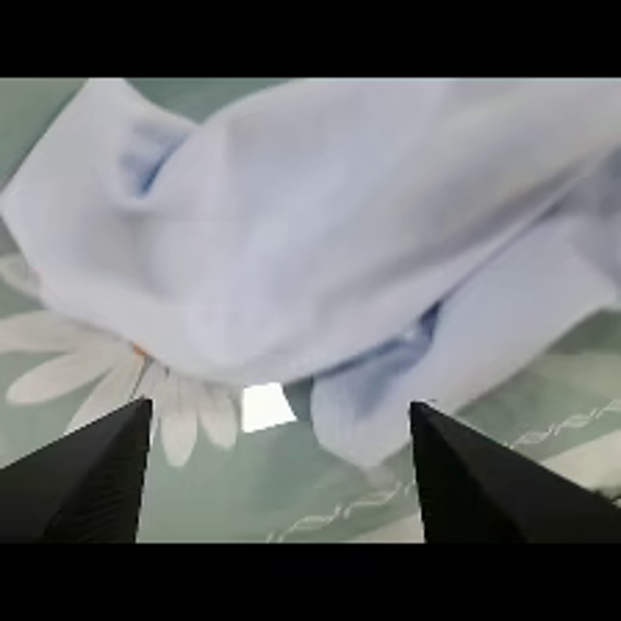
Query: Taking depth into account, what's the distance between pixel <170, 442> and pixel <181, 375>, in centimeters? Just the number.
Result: 2.6
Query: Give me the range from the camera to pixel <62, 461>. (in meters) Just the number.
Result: 0.091
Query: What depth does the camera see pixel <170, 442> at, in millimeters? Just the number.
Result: 245
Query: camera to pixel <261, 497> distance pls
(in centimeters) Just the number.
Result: 27.6
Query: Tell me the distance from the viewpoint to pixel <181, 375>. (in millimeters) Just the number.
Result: 239
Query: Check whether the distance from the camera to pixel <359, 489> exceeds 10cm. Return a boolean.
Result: true
